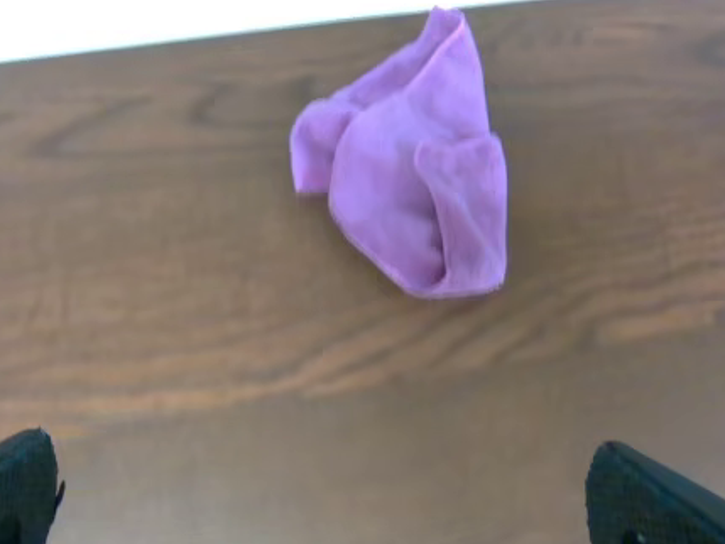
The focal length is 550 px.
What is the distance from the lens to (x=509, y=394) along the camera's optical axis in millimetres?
403

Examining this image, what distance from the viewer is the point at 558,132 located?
49.3 centimetres

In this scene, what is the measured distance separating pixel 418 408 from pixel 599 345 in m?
0.146

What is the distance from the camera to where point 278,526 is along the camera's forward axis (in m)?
0.356

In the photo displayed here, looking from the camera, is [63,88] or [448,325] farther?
[63,88]

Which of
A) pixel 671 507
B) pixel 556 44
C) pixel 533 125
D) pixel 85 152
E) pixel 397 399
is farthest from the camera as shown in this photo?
pixel 556 44

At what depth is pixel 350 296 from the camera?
41.9 cm

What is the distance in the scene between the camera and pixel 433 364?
406 millimetres

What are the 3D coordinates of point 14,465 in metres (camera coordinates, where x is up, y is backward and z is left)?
(-0.031, -0.082, 0.055)

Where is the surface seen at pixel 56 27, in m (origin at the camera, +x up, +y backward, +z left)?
(0.224, -0.479, 0.280)

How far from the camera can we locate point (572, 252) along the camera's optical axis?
45.0 centimetres

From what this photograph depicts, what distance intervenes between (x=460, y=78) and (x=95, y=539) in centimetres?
45.9

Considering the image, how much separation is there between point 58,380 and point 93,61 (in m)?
0.292

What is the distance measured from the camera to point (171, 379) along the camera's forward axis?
38.4 cm

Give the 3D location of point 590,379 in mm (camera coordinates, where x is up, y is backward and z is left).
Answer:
(-78, -413, -166)

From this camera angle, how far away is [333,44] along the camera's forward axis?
1.674ft

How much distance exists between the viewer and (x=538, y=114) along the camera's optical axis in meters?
0.499

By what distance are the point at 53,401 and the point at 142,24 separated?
346mm

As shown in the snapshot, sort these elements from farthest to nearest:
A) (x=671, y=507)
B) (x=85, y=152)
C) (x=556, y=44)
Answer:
(x=556, y=44), (x=85, y=152), (x=671, y=507)

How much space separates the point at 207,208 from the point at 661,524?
405mm

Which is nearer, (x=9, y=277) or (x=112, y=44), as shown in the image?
(x=9, y=277)

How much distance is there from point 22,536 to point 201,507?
30.0 centimetres

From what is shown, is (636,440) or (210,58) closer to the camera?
(636,440)
